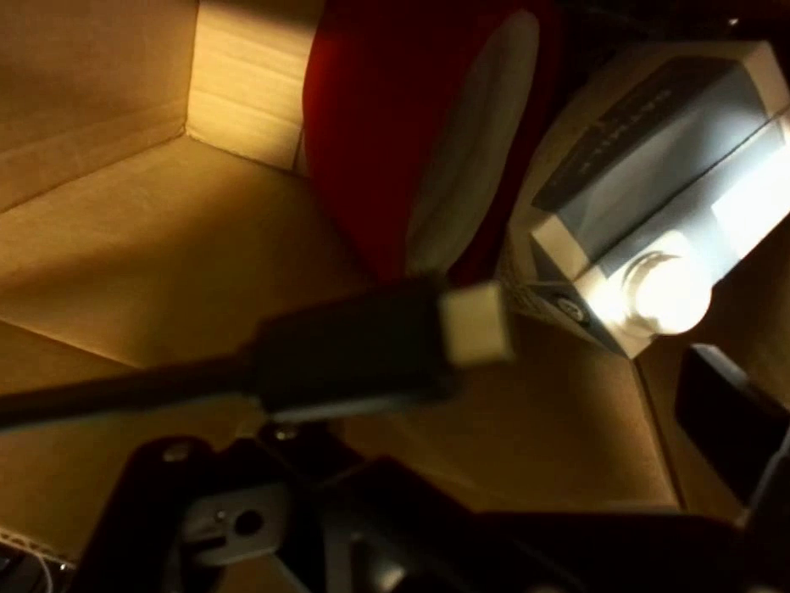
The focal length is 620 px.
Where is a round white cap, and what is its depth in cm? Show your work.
Location: (668, 285)
Edge pixels: (623, 290), (711, 297)
Size in pixels = √((711 − 623)² + (297 − 290)²) = 88 px
True size ≈ 2.7 cm
Depth = focal length × true size ÷ size in pixels = 620 × 2.7 ÷ 88 = 19.0 cm
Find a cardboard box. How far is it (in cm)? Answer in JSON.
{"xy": [88, 226], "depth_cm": 28.5}
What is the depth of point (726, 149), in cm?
20.3
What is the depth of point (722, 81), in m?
0.199
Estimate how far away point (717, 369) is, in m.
0.142
